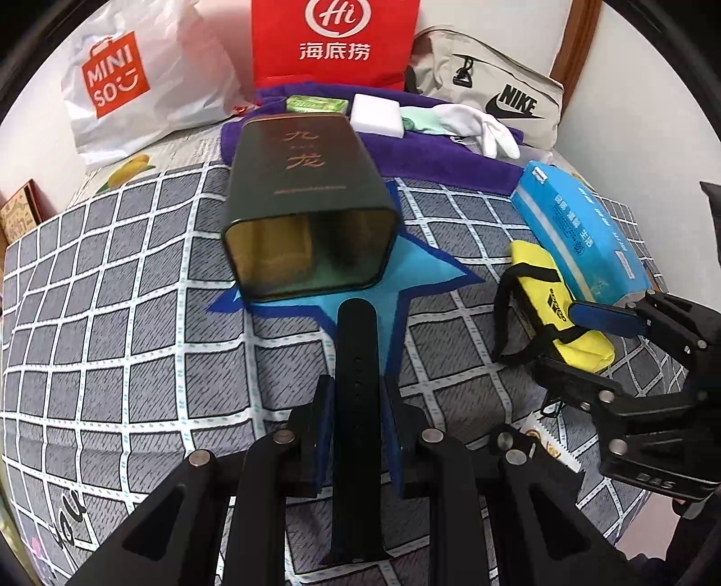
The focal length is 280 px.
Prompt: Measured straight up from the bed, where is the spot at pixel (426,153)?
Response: 3.1 centimetres.

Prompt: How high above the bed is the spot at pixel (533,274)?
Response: 2.4 centimetres.

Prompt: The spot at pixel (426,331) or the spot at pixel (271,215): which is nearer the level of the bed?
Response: The spot at pixel (426,331).

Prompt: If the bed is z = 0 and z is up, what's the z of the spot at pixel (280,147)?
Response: 6.0 centimetres.

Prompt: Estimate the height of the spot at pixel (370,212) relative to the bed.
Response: 5.5 centimetres.

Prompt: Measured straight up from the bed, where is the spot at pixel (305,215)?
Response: 5.6 centimetres.

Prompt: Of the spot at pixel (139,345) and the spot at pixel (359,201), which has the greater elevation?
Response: The spot at pixel (359,201).

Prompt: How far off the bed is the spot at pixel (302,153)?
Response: 6.0 centimetres.

